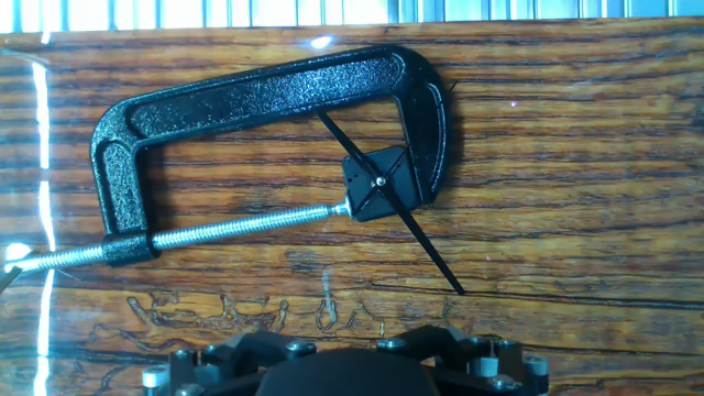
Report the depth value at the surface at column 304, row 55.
About 41.6cm.
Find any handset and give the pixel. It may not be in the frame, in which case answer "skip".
skip
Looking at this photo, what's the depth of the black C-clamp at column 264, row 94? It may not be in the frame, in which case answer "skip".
Maybe 40.0cm.
